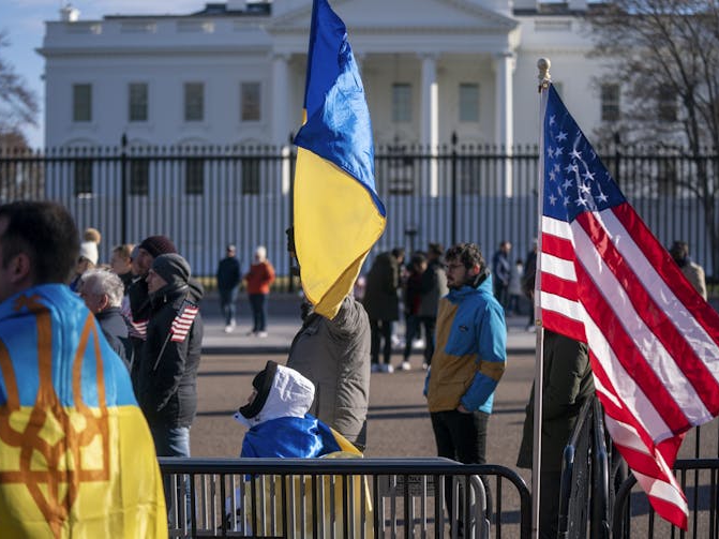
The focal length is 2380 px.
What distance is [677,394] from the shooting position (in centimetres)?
843

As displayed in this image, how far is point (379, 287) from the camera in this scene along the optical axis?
100ft

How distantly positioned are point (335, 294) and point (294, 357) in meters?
1.81

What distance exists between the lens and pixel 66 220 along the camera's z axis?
581 cm

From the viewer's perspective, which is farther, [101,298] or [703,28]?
[703,28]

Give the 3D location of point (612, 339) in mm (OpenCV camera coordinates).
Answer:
(922, 254, 8683)

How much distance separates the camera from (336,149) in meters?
10.6

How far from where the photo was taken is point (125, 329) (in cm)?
1351

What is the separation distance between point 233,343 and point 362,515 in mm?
28088

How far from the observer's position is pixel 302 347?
1204 centimetres

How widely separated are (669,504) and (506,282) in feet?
124

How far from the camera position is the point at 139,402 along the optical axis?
12.8 m

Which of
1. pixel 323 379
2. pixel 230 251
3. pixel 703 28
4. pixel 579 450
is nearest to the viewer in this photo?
pixel 579 450

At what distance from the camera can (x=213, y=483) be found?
896 cm

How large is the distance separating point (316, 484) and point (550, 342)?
3.79 metres

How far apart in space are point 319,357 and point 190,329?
139 centimetres

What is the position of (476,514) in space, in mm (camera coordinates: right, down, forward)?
(427, 897, 8709)

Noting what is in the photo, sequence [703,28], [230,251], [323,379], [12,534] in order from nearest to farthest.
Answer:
[12,534] < [323,379] < [230,251] < [703,28]

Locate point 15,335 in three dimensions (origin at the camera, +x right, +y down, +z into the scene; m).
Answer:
(-0.80, 0.15, 5.53)

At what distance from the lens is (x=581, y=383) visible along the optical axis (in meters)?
12.2

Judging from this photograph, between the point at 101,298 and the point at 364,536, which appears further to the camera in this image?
the point at 101,298

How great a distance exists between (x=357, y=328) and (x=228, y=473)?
142 inches

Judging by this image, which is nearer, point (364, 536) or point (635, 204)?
point (364, 536)
